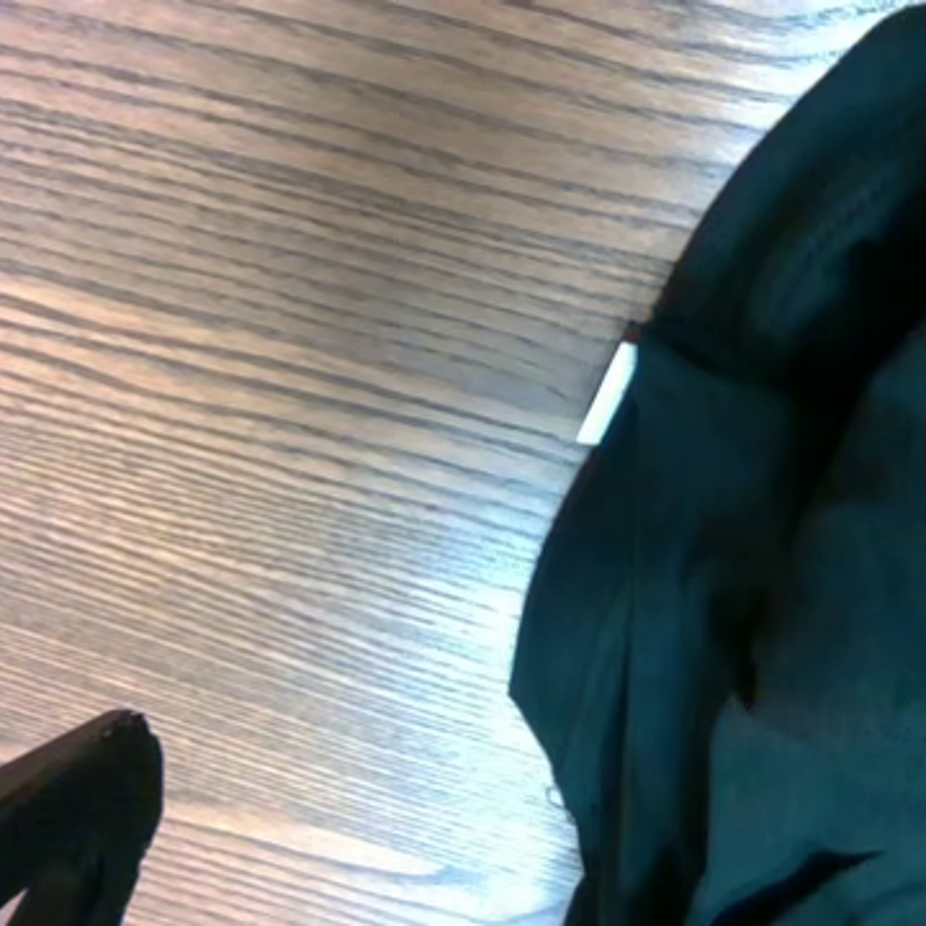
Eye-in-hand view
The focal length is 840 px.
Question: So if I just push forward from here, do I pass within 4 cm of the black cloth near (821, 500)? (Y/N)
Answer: N.

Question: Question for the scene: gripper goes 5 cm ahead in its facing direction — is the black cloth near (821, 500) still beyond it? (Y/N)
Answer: Y.

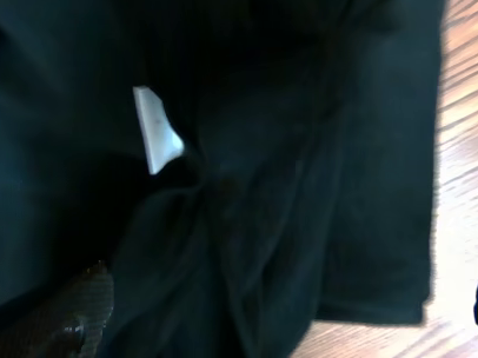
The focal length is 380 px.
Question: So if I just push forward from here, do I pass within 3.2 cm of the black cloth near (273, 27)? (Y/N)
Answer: N.

